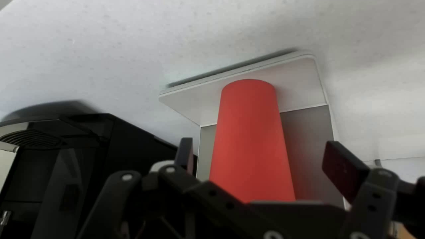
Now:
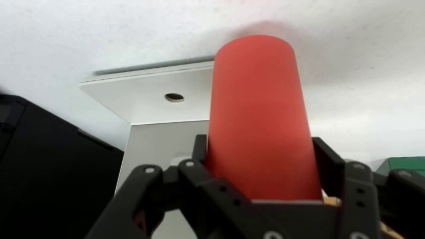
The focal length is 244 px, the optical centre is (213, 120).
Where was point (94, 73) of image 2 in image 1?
[168, 86]
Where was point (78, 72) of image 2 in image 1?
[155, 86]
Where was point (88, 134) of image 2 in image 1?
[162, 140]
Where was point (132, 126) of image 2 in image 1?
[201, 128]
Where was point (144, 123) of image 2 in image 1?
[211, 124]
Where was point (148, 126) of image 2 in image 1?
[215, 126]
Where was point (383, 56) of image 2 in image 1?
out of view
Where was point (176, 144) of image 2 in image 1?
hidden
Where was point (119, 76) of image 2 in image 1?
[190, 85]
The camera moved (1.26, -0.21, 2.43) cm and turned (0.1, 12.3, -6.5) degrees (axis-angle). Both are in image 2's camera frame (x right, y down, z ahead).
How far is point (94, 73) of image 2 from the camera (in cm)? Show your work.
In image 1: (168, 86)
Lens distortion: small
Corrected for the turn = (168, 86) rotated by (-0.1, -12.3, 6.5) degrees = (115, 76)
Parallax in x = 115 - 94 = 21 px
Pixels from centre = 115 - 213 = -98 px
Depth = (focal length * move right - pixels from centre * move ahead) / parallax = (244 * 1.26 - (-98) * 2.43) / 21 = (307.44 - (-238.14)) / 21 = 545.58 / 21 = 26.0 cm
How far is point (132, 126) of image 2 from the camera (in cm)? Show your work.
In image 1: (201, 128)
Lens distortion: small
Corrected for the turn = (201, 128) rotated by (-0.1, -12.3, 6.5) degrees = (146, 124)
Parallax in x = 146 - 132 = 14 px
Pixels from centre = 146 - 213 = -67 px
Depth = (focal length * move right - pixels from centre * move ahead) / parallax = (244 * 1.26 - (-67) * 2.43) / 14 = (307.44 - (-162.81)) / 14 = 470.25 / 14 = 33.6 cm
